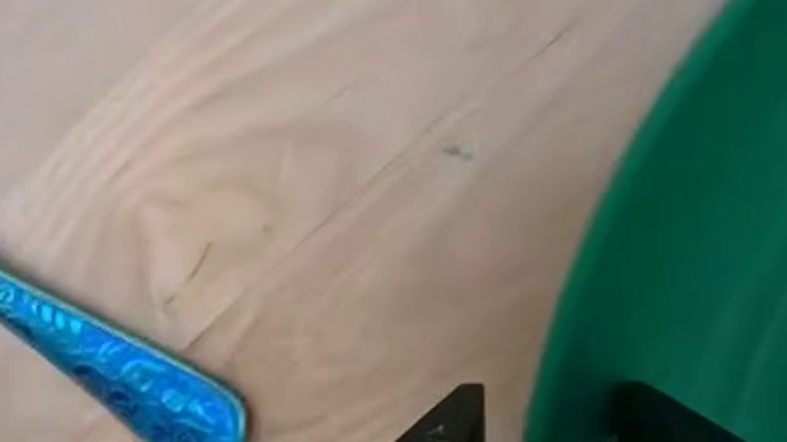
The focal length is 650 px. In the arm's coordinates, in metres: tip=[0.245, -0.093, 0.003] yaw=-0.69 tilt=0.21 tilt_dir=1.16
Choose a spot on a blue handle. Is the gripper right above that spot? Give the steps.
Blue handle: pixel (185, 414)
Where the gripper would land: (547, 407)
Error right in the picture ≈ -0.072 m
Error up in the picture ≈ -0.006 m
Picture right, in the arm's axes = (cos(yaw), sin(yaw)) = (cos(-0.69), sin(-0.69)) = (0.771, -0.637)
Picture up, in the arm's axes = (-sin(yaw), cos(yaw)) = (0.637, 0.771)
Move = error right * picture right + error up * picture up = -0.072 * (0.771, -0.637) + (-0.006) * (0.637, 0.771) = (-0.059, 0.041) m
Goal = tip + move = (0.245, -0.093) + (-0.059, 0.041) = (0.186, -0.052) m
Length of the move = sqrt((-0.059)^2 + 0.041^2) = 0.072 m
Lined up (within 0.02 m)? 0.072 >= 0.02, so no
